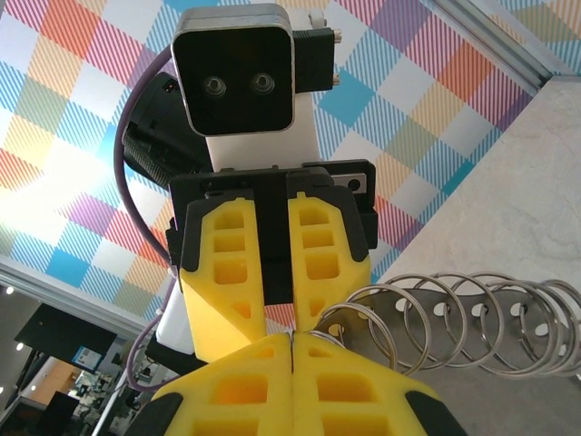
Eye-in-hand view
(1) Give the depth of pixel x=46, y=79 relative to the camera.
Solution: About 27.8 inches
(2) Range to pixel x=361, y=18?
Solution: About 26.7 inches
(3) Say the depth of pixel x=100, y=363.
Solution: About 40.6 inches
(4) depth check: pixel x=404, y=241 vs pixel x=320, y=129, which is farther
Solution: Pixel x=404, y=241
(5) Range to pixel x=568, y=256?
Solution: About 18.5 inches
